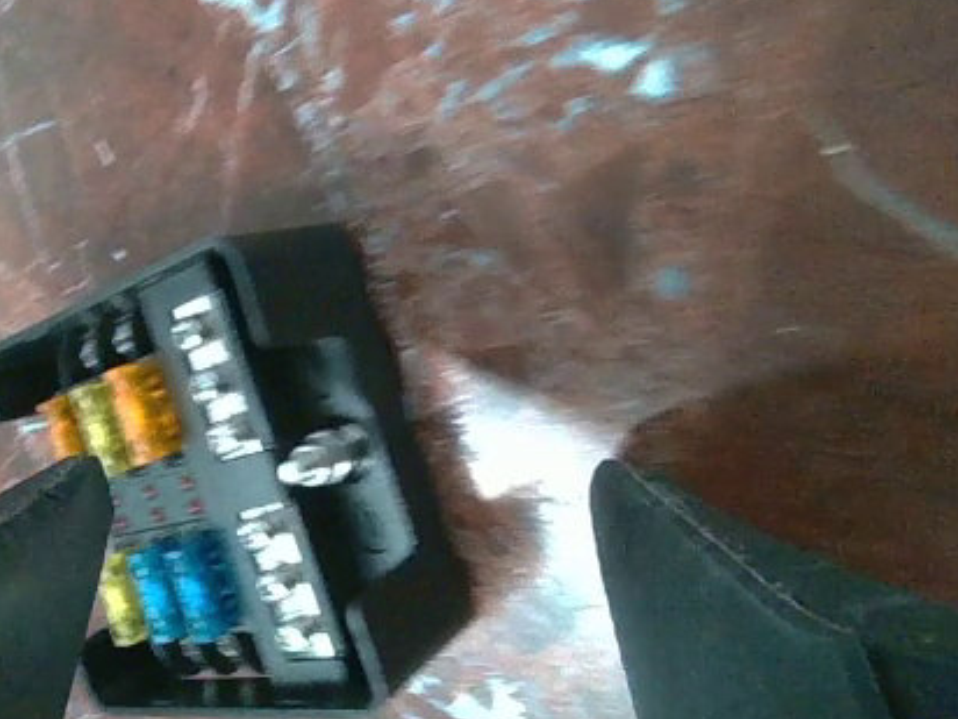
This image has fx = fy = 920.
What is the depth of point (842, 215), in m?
0.123
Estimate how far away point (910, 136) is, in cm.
11.7
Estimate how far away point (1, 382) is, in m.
0.201
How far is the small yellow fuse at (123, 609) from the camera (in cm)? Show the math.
Actual size ≈ 1.9 cm
Edges: (111, 555), (132, 646)
Size in the image = √((132 - 111)² + (646 - 555)²) = 93 px
Depth = focal length · actual size / size in the image = 920 · 1.9 / 93 = 18.8 cm
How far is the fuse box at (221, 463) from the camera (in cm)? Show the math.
Actual size ≈ 8.4 cm
Edges: (153, 269), (309, 712)
Size in the image = √((309 - 153)² + (712 - 269)²) = 470 px
Depth = focal length · actual size / size in the image = 920 · 8.4 / 470 = 16.4 cm
